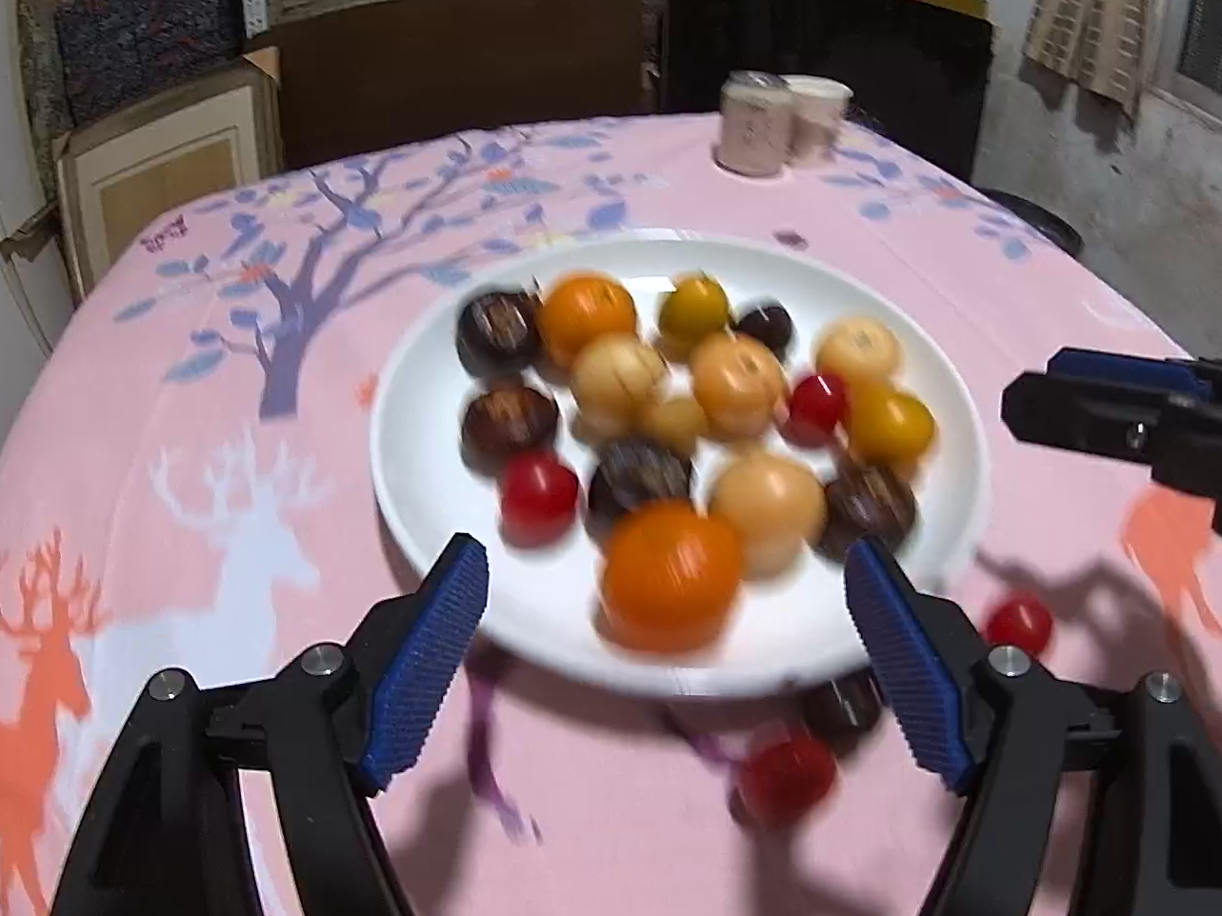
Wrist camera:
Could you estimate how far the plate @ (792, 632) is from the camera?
The camera is 185 millimetres from the plate @ (792, 632).

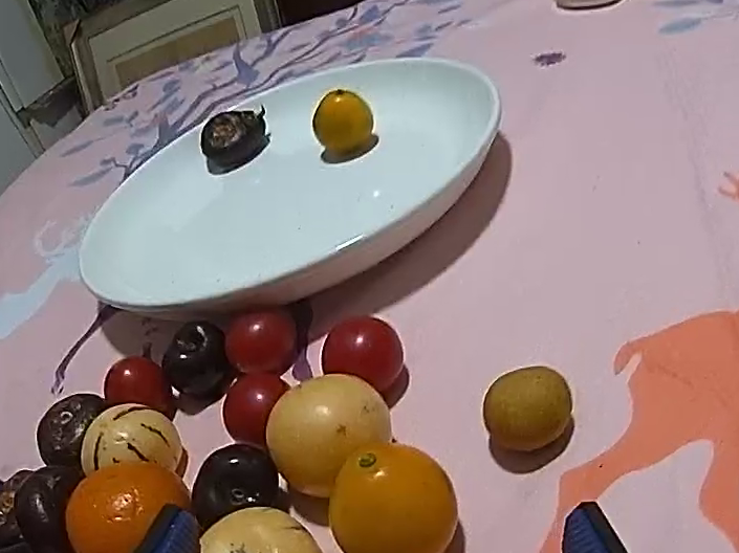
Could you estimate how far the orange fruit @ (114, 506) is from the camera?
The camera is 192 millimetres from the orange fruit @ (114, 506).

